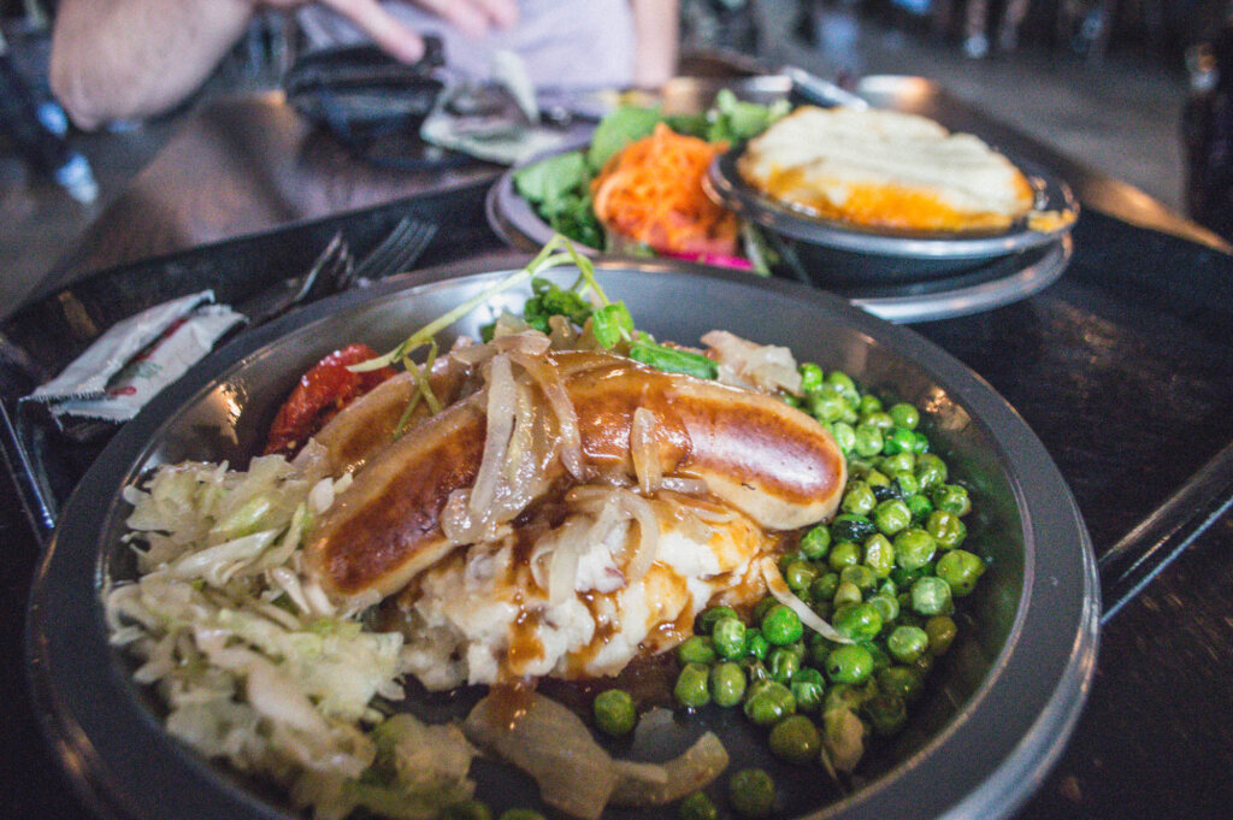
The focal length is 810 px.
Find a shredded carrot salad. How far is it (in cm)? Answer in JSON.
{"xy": [665, 195], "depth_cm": 37.0}
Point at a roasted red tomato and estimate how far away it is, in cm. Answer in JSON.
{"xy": [322, 397], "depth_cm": 23.6}
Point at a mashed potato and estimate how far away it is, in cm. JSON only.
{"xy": [885, 172], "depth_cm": 34.1}
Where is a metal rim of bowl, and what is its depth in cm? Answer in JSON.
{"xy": [885, 241], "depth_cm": 29.7}
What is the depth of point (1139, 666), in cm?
19.2
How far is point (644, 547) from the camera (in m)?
0.20
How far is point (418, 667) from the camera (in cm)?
19.5
